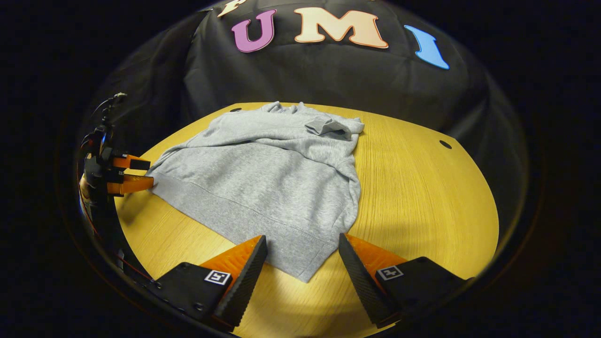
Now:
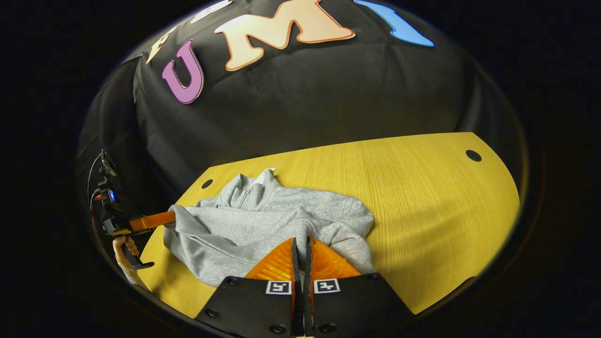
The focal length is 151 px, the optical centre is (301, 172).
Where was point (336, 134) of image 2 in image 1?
[348, 102]
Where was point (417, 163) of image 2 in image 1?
[396, 129]
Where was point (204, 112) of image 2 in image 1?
[257, 61]
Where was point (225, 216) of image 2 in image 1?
[264, 117]
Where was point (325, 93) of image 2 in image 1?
[351, 75]
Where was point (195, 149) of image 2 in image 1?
[232, 87]
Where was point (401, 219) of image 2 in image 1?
[377, 140]
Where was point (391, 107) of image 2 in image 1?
[391, 96]
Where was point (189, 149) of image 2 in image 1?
[226, 86]
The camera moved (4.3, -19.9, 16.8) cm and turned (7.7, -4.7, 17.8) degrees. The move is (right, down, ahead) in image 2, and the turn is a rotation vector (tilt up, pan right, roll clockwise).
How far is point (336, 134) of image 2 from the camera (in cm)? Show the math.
Match in image 1: (348, 102)
Lens distortion: too large to triangulate
Depth ≈ 45.1 cm
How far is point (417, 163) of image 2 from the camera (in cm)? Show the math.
Match in image 1: (396, 129)
Lens distortion: too large to triangulate
Depth ≈ 28.5 cm
